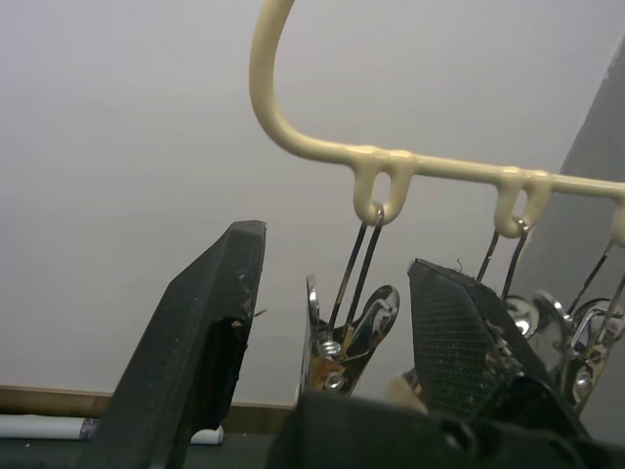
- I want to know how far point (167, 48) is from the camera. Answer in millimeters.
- 558 millimeters
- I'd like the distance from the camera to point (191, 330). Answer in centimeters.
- 6.2 centimeters
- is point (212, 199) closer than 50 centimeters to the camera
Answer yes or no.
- No
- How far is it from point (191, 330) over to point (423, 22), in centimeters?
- 66.3 centimeters
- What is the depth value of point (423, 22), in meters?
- 0.595 meters
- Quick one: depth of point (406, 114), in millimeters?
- 632 millimeters
